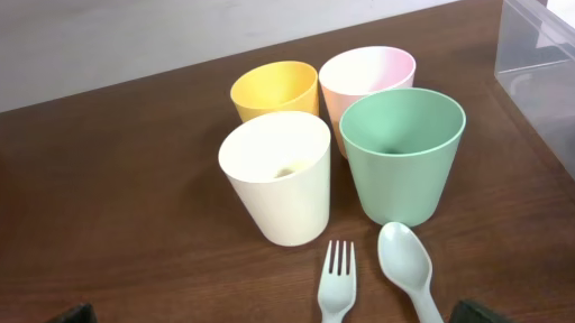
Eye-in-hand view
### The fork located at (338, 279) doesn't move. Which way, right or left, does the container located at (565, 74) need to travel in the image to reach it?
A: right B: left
B

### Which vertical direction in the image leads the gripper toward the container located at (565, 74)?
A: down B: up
B

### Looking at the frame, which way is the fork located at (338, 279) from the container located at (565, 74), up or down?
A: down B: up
A

